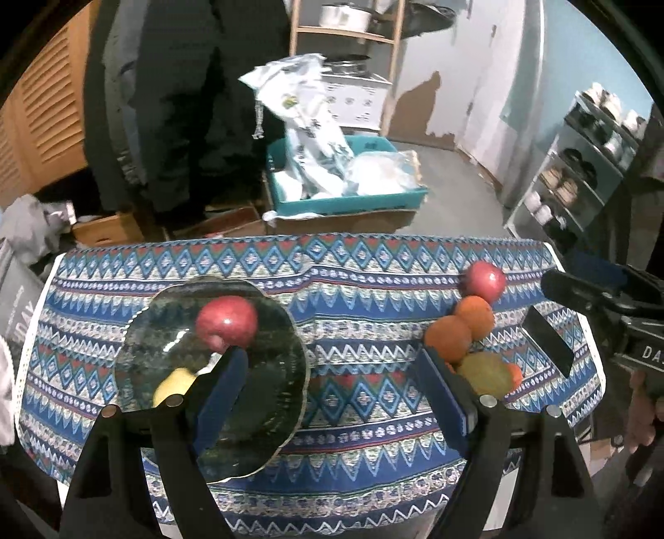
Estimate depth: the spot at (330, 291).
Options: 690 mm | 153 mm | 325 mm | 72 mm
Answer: 325 mm
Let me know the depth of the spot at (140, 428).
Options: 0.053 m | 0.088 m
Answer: 0.053 m
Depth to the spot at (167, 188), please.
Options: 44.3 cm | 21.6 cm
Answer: 44.3 cm
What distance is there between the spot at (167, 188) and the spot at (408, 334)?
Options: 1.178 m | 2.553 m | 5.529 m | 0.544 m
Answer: 0.544 m
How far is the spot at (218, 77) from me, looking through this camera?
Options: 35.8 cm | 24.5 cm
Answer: 35.8 cm
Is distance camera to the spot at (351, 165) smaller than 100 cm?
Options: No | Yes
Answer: Yes
